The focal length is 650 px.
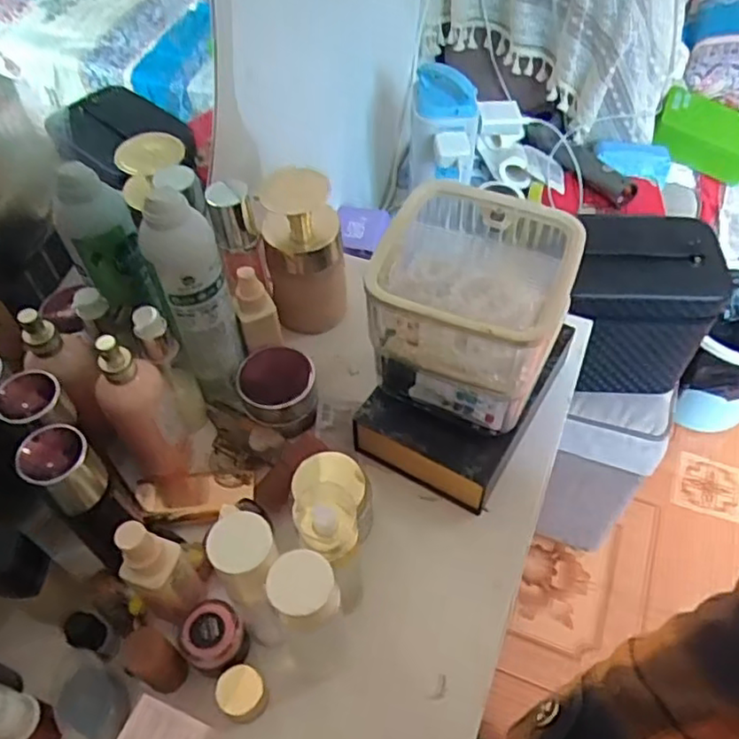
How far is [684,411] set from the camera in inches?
56.94

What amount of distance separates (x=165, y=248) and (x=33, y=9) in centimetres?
159.4

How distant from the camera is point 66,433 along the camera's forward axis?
1.397ft

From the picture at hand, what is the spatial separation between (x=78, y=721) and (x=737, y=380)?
1.224 meters

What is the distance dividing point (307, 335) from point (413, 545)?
26.3 centimetres

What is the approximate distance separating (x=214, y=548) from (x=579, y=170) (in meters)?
1.012

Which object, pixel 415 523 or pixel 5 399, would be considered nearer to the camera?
pixel 5 399

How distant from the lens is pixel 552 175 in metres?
1.174

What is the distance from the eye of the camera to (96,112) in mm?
1018

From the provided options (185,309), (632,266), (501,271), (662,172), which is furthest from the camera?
(662,172)

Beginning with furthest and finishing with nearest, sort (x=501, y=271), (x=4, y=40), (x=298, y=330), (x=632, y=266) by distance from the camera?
(x=4, y=40) → (x=632, y=266) → (x=298, y=330) → (x=501, y=271)

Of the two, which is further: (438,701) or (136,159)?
(136,159)

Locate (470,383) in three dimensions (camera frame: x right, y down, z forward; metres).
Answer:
(0.078, 0.011, 0.503)

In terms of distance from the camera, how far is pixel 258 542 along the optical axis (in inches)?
16.02

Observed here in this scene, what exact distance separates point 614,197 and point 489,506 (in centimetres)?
78.7

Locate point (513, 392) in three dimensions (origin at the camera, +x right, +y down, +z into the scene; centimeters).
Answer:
(11.0, 1.7, 50.0)

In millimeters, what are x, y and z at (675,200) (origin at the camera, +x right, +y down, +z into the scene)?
(588, -324, 1255)

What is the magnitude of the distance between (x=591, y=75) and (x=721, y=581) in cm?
99.6

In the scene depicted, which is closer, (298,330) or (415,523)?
(415,523)

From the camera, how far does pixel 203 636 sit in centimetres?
48.1

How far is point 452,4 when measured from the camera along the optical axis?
1.108 metres

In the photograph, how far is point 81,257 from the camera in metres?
0.539

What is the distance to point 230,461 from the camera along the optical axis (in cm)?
58.6
